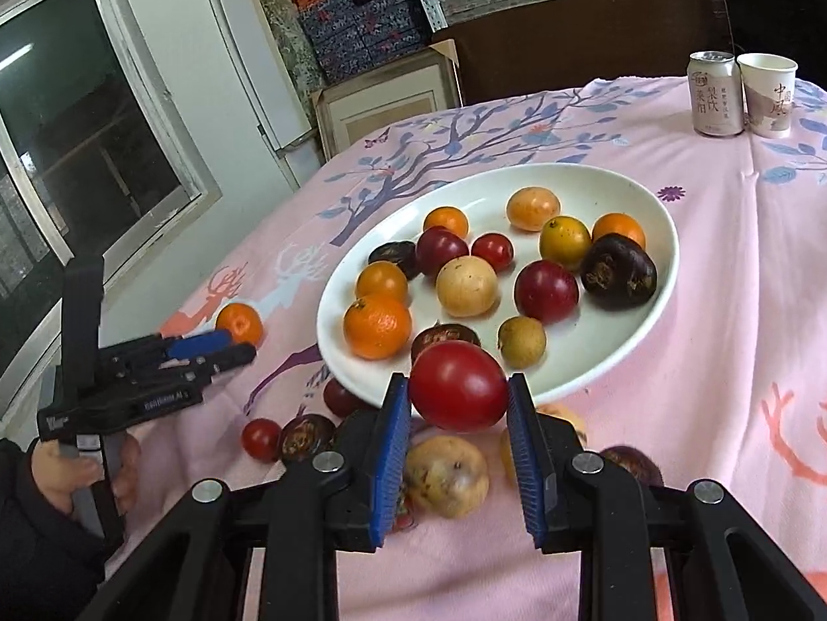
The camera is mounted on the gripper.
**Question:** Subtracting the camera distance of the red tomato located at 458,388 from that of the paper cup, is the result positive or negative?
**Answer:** Positive

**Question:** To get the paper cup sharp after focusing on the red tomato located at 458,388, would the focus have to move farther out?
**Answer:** Yes

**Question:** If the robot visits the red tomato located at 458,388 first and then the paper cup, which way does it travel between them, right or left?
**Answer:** Right

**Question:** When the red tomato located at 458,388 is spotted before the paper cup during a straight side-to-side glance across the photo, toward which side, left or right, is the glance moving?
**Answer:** Right

